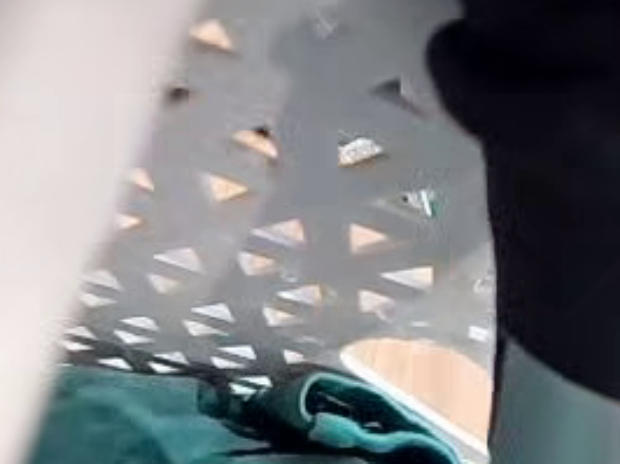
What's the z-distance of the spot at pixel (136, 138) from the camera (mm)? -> 74 mm.
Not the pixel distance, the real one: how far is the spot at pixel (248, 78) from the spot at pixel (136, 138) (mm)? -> 19 mm.
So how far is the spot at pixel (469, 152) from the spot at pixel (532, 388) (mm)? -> 31 mm.
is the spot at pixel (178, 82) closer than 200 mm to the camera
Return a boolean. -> True
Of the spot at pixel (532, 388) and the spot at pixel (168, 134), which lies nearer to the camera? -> The spot at pixel (532, 388).
